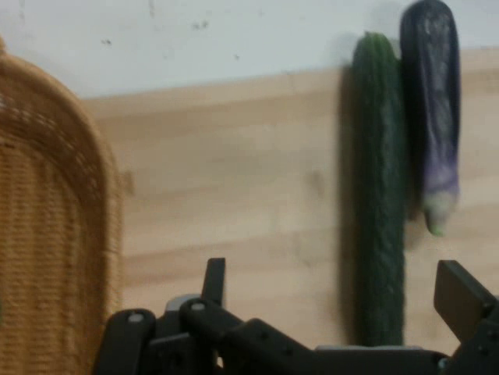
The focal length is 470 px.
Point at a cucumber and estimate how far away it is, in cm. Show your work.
Pixel: (378, 95)
Endpoints: (359, 189), (406, 188)
Size in the image = √((406 - 359)² + (189 - 188)²) = 47 px
Actual size ≈ 3.5 cm
Distance from the camera = focal length × actual size / size in the image = 470 × 3.5 / 47 = 35.0 cm
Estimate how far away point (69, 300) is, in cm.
35.2
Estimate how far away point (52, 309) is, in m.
0.350
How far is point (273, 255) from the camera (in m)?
0.365
